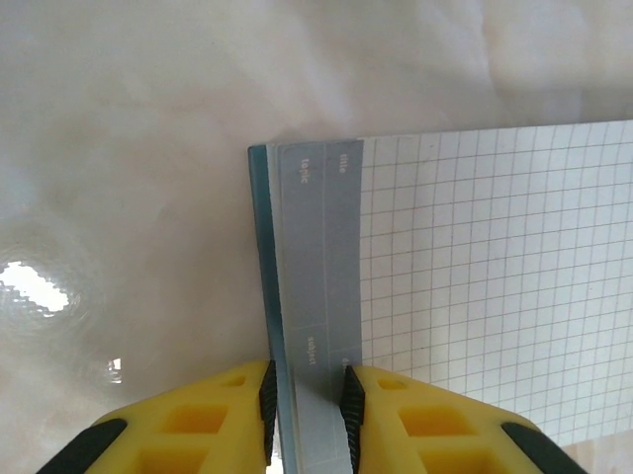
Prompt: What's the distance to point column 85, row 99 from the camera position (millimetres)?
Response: 77

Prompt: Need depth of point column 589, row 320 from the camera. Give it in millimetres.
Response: 117

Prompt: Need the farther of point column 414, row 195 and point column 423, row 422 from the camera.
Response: point column 414, row 195

